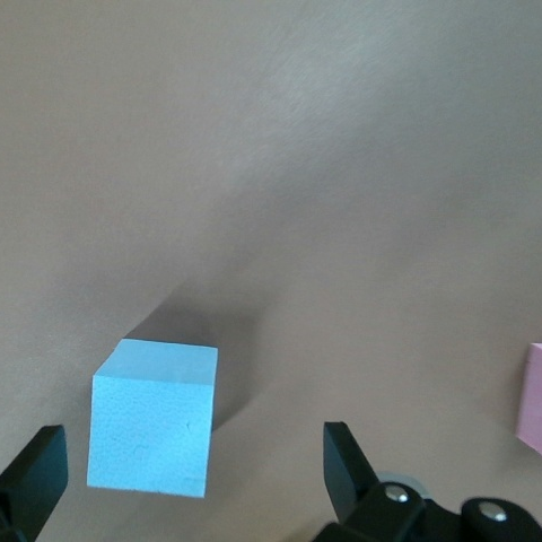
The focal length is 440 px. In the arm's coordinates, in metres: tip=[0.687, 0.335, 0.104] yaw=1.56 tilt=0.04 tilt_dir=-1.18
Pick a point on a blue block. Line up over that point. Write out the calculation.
Blue block: pixel (151, 401)
Where the gripper would land: (205, 376)
Offset right in the image ~ -0.026 m
Offset up in the image ~ -0.009 m
Image right, in the arm's axes = (cos(yaw), sin(yaw)) = (cos(1.56), sin(1.56)) = (0.011, 1.000)
Image up, in the arm's axes = (-sin(yaw), cos(yaw)) = (-1.000, 0.011)
Move = offset right * image right + offset up * image up = -0.026 * (0.011, 1.000) + (-0.009) * (-1.000, 0.011) = (0.009, -0.026) m
New position = tip + move = (0.687, 0.335) + (0.009, -0.026) = (0.696, 0.309) m
Distance to move = sqrt(0.009**2 + (-0.026)**2) = 0.028 m
Lined up before moving (within 0.02 m)? 0.028 >= 0.02, so no
